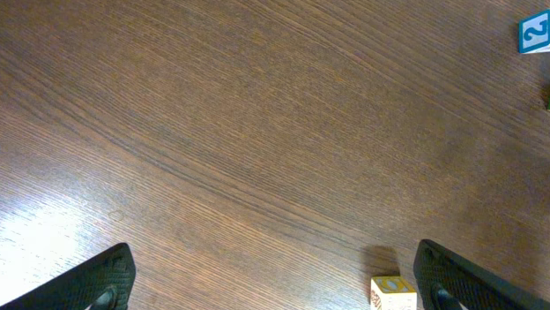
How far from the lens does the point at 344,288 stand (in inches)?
10.63

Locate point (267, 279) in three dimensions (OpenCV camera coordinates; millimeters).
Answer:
(-7, 117, 268)

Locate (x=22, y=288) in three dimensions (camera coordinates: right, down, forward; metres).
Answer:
(-0.234, 0.123, 0.264)

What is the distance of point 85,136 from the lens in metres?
0.257

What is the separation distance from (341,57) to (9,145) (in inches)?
12.20

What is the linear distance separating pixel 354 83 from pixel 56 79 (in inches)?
10.55

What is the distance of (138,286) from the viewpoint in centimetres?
26.6

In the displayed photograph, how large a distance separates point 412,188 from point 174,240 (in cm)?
22.6

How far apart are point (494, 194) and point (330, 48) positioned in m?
0.209

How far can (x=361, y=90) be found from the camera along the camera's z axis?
0.859 ft

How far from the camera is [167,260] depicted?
0.265 meters

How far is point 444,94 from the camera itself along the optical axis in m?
0.264

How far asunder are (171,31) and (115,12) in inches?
2.06

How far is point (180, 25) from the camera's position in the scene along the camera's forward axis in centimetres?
25.5

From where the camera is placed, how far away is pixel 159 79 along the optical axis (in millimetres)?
257

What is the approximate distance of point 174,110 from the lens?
10.17 inches

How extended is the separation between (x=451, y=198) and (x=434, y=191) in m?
0.019

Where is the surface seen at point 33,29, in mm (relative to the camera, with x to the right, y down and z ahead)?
(-214, -111, 252)
